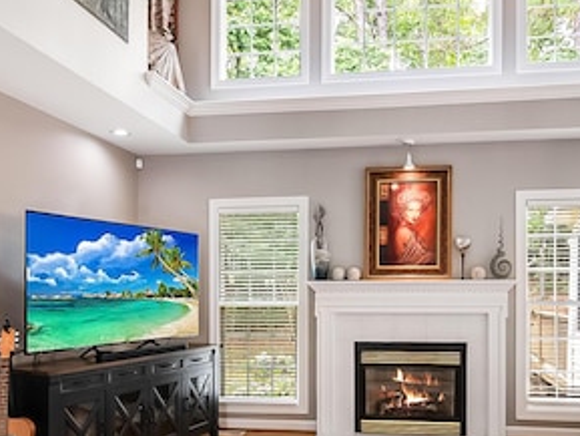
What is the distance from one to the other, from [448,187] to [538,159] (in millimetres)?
803

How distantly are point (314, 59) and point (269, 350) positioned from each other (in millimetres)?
2633

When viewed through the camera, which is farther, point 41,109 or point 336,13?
point 336,13

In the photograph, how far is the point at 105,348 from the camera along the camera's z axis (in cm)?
464

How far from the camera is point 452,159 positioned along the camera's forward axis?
5372 millimetres

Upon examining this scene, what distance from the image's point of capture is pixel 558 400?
16.5 ft

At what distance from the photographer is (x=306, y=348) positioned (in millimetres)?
5572

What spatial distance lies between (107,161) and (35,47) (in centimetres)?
208

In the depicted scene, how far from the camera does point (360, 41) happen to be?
5473 millimetres

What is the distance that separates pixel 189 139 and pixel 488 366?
10.4 feet

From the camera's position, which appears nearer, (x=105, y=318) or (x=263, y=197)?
(x=105, y=318)

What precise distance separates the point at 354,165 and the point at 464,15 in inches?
61.9

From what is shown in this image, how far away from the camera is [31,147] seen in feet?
14.6

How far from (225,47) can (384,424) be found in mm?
3576

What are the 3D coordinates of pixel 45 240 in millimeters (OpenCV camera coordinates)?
(-1540, 151, 4128)

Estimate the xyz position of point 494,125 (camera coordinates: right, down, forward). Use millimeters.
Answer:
(1655, -738, 4921)

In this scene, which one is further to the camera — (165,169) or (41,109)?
(165,169)

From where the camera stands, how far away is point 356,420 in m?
5.12

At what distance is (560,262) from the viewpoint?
5170mm

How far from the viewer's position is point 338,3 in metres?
5.55

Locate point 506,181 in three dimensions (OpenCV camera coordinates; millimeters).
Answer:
(1883, -310, 5254)
